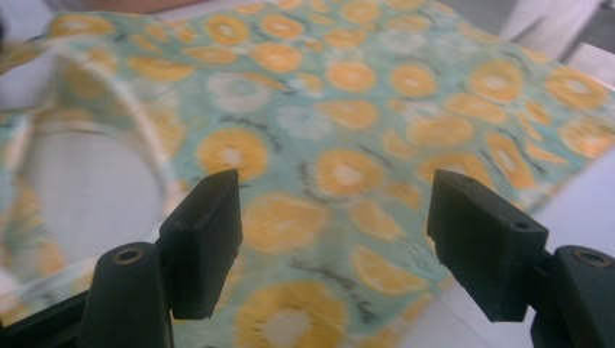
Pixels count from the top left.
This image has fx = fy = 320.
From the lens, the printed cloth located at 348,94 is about 27.4 centimetres away.
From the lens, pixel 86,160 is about 21.2 centimetres away.
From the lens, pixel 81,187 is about 19.8 centimetres away.
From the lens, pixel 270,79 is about 28.3 centimetres away.
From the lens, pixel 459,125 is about 24.2 centimetres away.
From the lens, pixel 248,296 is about 15.7 centimetres away.
